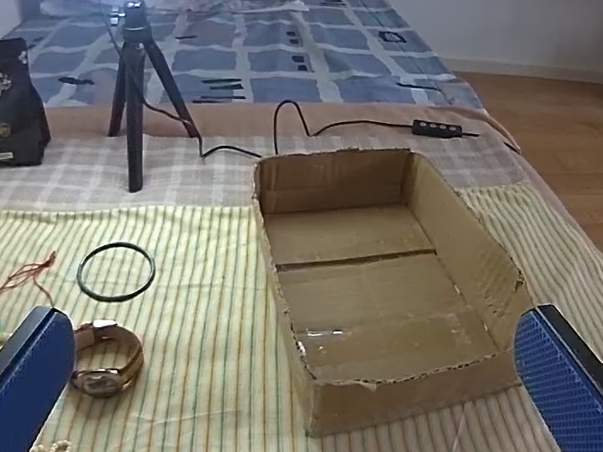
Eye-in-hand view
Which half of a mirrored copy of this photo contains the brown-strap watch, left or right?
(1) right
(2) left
1
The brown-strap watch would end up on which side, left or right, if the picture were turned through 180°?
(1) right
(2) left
1
